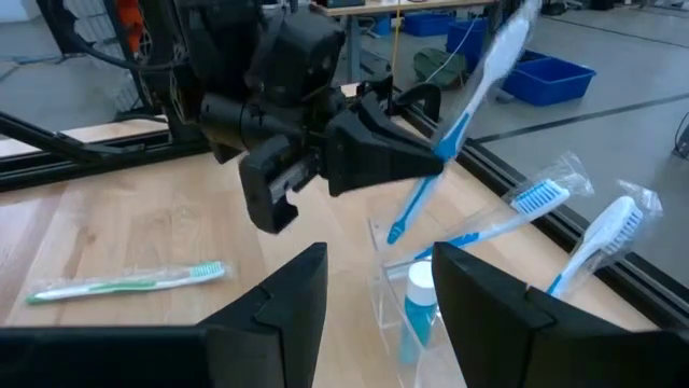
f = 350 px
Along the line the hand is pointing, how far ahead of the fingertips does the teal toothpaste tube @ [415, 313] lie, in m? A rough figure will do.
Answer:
0.10 m.
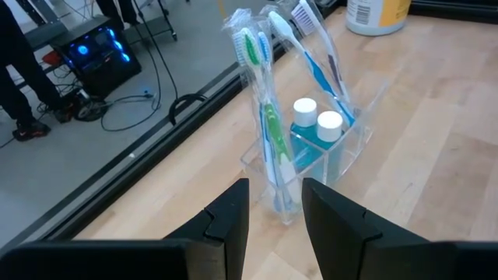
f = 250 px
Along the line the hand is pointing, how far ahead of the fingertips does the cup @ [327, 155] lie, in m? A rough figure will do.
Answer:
0.12 m.
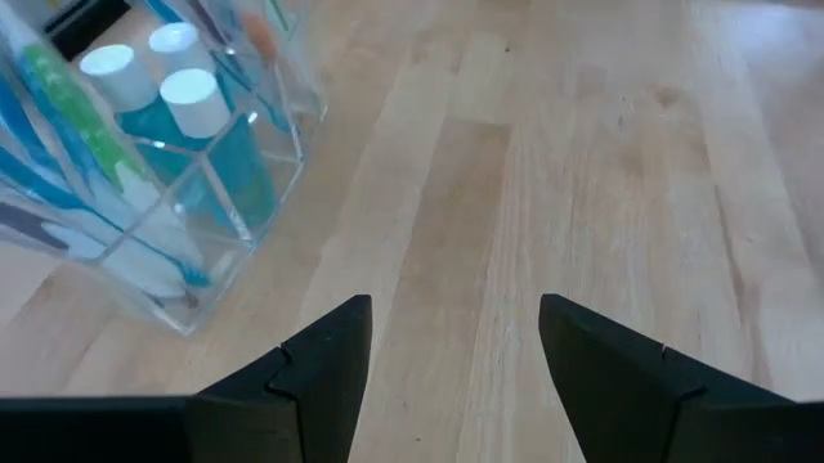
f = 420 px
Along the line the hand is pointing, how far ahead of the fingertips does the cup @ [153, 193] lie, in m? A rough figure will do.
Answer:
0.08 m.
